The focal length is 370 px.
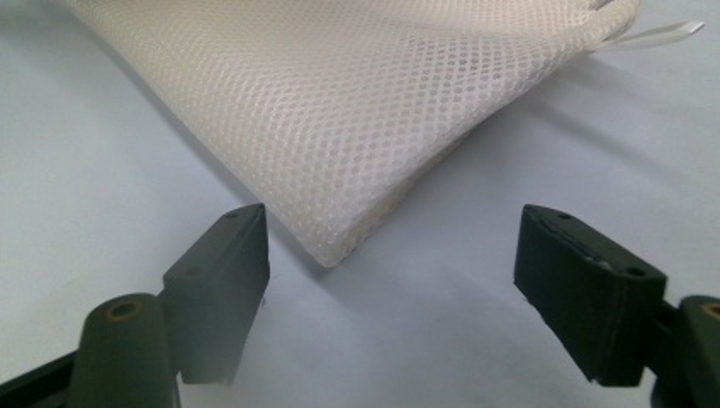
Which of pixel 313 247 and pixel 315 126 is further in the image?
pixel 315 126

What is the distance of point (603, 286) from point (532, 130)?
0.371 ft

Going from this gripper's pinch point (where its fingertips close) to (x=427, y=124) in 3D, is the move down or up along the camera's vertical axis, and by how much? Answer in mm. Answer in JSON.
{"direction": "up", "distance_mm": 32}

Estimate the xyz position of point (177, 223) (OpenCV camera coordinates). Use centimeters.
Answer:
(-7.3, 0.8, 14.8)

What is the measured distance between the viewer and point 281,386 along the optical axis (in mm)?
117

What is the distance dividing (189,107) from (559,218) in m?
0.149

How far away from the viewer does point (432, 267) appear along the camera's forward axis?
0.443 feet

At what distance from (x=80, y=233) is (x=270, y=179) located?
91 millimetres

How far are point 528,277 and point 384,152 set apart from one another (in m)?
0.053

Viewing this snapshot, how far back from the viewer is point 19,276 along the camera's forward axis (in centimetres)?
13.9

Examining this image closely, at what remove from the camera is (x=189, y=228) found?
0.147 m

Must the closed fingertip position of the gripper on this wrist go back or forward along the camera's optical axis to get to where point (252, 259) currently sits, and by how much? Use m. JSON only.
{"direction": "back", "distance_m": 0.026}

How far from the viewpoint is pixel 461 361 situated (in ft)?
0.390

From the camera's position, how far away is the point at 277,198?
0.116 metres

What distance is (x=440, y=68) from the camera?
0.459ft

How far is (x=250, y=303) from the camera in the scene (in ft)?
0.279

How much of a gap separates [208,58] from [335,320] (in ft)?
0.418

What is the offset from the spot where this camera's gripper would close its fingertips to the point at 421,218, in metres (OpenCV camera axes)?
(0.016, -0.001, 0.033)

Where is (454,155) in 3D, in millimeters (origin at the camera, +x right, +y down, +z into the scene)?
(41, -21, 159)

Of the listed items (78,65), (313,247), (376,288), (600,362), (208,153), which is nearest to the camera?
(600,362)

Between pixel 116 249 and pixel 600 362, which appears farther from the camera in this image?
pixel 116 249

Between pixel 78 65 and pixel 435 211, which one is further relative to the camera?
pixel 78 65

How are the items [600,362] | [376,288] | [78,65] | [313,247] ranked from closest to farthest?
1. [600,362]
2. [313,247]
3. [376,288]
4. [78,65]

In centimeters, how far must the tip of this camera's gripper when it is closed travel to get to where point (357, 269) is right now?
3.1

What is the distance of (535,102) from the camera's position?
17.2cm

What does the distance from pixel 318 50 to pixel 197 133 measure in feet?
0.219

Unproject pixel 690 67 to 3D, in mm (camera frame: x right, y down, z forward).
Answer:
(162, -67, 180)
